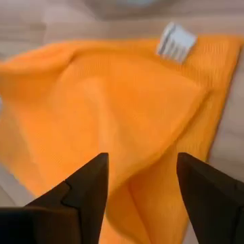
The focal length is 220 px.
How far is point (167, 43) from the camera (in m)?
0.155
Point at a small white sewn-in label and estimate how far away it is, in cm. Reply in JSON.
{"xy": [177, 41], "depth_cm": 15.1}
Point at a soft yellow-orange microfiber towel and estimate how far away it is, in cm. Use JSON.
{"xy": [113, 108], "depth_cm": 17.5}
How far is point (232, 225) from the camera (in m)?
0.064
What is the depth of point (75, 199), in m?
0.062
